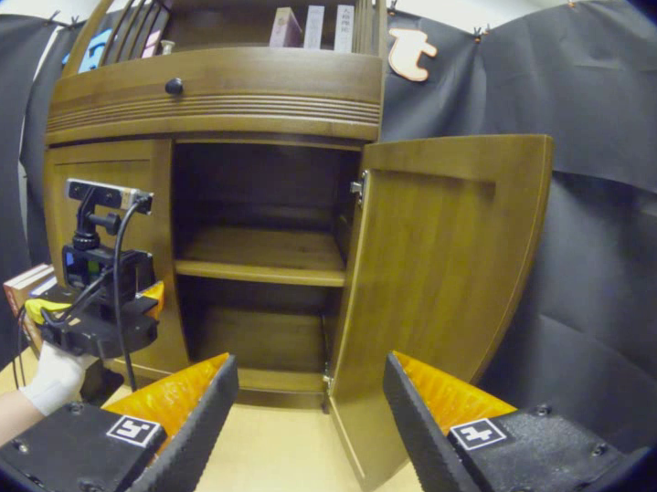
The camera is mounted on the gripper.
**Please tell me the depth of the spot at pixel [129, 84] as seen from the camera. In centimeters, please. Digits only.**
30.7

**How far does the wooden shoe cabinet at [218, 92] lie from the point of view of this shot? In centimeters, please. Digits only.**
33.4

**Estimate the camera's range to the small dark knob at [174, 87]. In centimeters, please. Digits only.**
30.6

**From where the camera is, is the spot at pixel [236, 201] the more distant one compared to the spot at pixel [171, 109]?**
yes

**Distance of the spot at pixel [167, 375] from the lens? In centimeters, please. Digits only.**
48.6

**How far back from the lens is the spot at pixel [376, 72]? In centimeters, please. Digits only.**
34.3

